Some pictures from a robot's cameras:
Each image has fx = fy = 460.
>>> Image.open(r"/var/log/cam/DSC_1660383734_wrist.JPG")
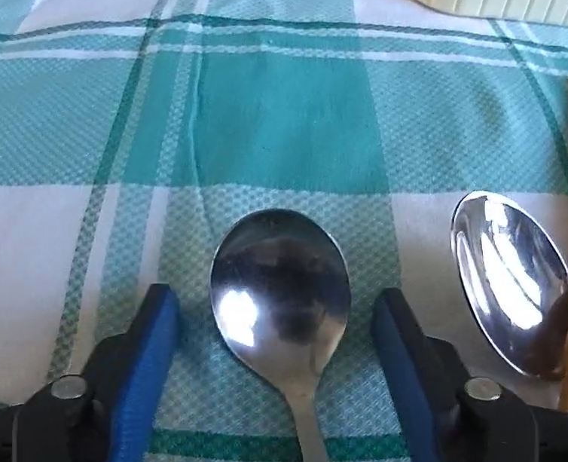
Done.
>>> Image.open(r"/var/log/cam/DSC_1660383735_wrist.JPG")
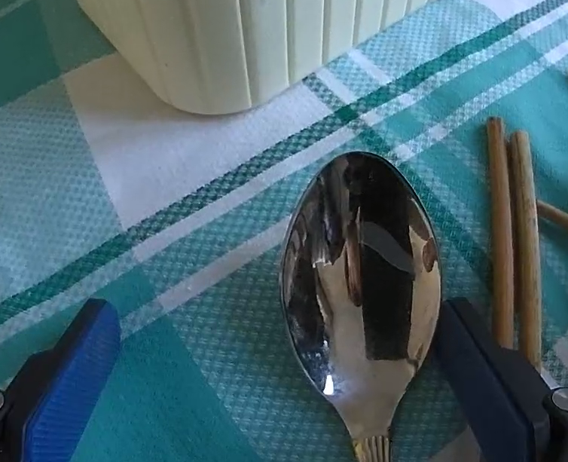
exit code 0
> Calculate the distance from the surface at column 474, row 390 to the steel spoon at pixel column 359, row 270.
3.7 cm
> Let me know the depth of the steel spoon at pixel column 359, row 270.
10.3 cm
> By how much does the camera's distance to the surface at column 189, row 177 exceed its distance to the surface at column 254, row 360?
2.3 cm
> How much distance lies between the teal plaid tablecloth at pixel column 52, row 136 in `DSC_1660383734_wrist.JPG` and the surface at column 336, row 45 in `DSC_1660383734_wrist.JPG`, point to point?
12.4 cm
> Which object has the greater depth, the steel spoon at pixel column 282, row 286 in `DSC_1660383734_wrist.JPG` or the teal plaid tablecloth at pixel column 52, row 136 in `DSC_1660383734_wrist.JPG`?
The teal plaid tablecloth
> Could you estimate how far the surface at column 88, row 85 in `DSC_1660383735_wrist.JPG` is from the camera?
15.4 cm
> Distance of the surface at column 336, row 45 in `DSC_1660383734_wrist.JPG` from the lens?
18.9 cm
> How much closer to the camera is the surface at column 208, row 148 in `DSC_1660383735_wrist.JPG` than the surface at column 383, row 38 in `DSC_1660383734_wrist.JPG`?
5.1 cm
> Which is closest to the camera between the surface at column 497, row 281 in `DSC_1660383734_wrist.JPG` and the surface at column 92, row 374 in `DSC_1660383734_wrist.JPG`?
The surface at column 92, row 374 in `DSC_1660383734_wrist.JPG`
